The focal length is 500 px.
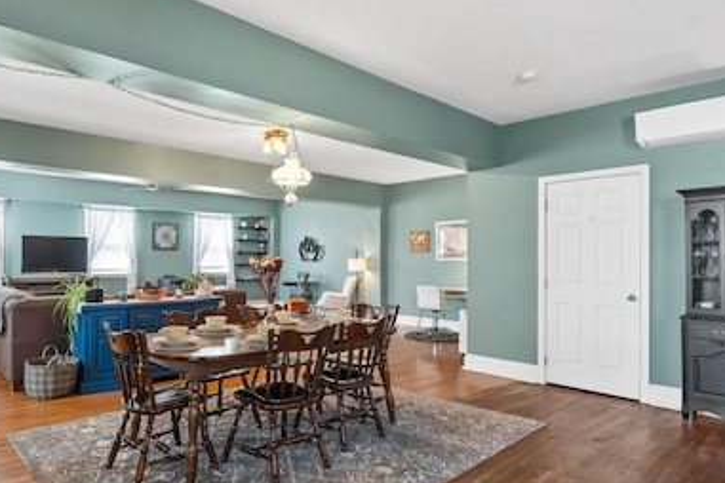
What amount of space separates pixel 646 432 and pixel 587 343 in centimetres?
123

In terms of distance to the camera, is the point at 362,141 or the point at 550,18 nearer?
the point at 550,18

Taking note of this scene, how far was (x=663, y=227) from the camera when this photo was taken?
474cm

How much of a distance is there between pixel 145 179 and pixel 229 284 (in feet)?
19.0

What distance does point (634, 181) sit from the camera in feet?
16.0

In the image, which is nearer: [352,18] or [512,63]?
[352,18]

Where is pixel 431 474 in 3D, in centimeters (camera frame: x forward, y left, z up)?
(294, -39, -139)

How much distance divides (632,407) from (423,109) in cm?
323

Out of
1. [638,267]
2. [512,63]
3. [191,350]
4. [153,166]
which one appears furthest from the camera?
[153,166]

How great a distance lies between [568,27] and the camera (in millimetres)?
3473

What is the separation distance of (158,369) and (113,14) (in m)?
3.66

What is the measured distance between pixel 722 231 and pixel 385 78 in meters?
2.95

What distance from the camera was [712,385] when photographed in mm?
4143

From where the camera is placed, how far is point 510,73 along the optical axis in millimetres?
4222

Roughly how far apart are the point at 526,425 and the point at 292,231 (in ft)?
28.2

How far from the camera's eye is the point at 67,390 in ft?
14.1

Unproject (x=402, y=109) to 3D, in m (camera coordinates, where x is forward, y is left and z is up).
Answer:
(4.46, -0.32, 1.14)

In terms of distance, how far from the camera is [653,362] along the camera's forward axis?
4.70 meters

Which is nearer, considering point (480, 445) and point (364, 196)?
point (480, 445)

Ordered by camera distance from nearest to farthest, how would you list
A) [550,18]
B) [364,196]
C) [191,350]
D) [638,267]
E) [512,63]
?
[191,350]
[550,18]
[512,63]
[638,267]
[364,196]

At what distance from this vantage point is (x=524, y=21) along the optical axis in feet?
11.1

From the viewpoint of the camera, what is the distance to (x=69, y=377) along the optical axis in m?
4.29

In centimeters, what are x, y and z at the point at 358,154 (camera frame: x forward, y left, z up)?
(703, 10, 118)
